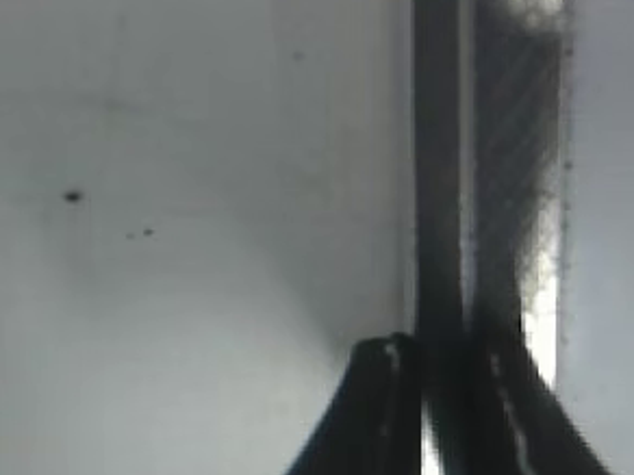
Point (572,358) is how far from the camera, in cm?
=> 11.7 centimetres
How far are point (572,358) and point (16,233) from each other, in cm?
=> 6.0 centimetres
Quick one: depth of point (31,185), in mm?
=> 110 millimetres
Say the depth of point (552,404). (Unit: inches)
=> 3.9 inches
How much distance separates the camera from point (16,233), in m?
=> 0.112 metres
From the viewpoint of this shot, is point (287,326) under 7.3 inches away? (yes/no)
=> yes
